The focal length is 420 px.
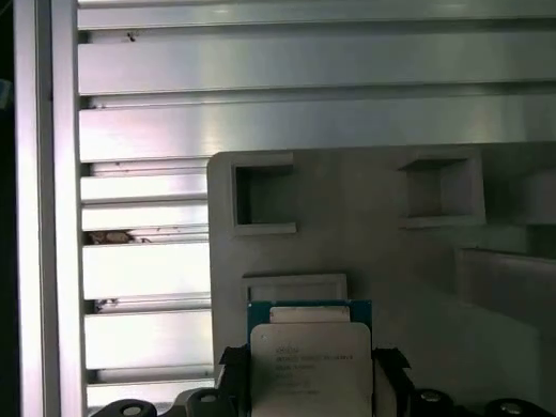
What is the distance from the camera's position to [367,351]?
14.2cm

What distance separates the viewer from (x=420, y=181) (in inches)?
9.58

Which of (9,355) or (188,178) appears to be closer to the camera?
(188,178)

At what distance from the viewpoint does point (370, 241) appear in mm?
242

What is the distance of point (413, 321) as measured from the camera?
0.793 feet

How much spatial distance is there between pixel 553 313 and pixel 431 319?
8.5 centimetres

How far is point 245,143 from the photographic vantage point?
0.817 feet

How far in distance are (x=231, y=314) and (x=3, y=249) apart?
102.9cm

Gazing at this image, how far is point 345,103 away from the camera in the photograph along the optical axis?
0.250 meters

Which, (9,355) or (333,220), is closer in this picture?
(333,220)

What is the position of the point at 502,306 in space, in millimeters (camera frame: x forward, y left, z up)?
(201, -108, -47)

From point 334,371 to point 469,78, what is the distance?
0.653 feet

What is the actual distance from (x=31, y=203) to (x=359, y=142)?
19.5cm

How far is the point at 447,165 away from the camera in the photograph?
229mm

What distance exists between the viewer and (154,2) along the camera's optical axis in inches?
9.94

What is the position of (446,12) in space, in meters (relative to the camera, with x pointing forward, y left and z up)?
(0.254, -0.104, 0.121)

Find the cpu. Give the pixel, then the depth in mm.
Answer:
[311, 381], 142 mm
